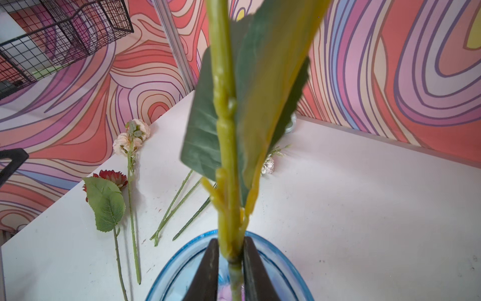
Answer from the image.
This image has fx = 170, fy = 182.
If the camera moved only as far as the vase at x=171, y=285 is away, would it still fall short of the green flower stem at x=116, y=233?
Yes.

Should the gripper head left in the camera's view if it wants to get sideways closer to the green flower stem at x=116, y=233?
Yes.

If you had to nudge the green flower stem at x=116, y=233 out of the gripper's reach, which direction, right or left, in the camera frame would you nudge it?
Left.

